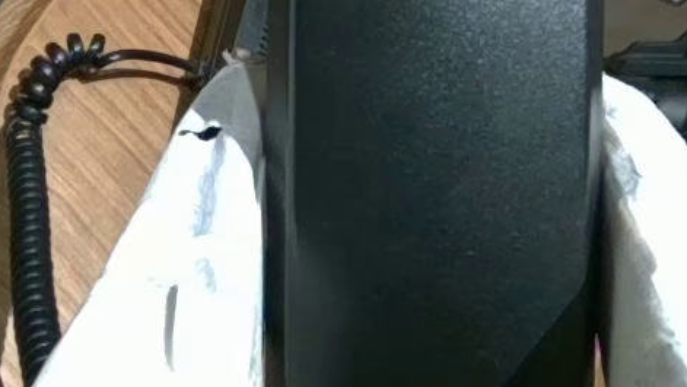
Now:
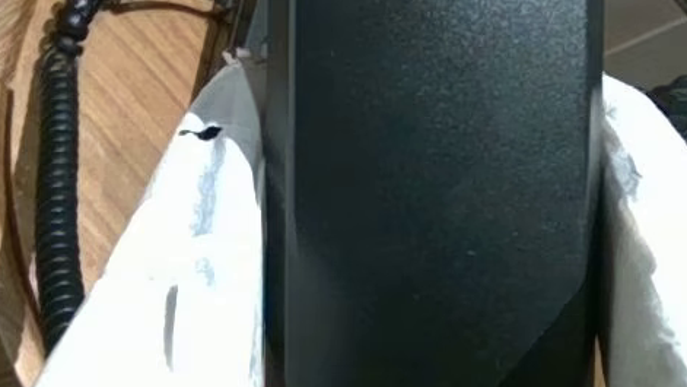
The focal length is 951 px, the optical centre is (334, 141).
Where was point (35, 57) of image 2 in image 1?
[1, 132]
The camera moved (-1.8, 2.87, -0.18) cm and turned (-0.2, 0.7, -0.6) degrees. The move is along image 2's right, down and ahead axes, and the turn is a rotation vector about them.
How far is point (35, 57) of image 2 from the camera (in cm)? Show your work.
Match in image 1: (1, 132)
Lens distortion: small
Without the rotation = (1, 132) rotated by (0.2, -0.7, 0.6) degrees = (-12, 125)
Disparity in y = 125 - 57 = 68 px
Pixels from centre = 125 - 141 = -16 px
Depth = (focal length · move down - pixels from centre · move ahead) / disparity = (951 · 2.87 - (-16) · (-0.18)) / 68 = (2729.37 - 2.88) / 68 = 2726.49 / 68 = 40.1 cm
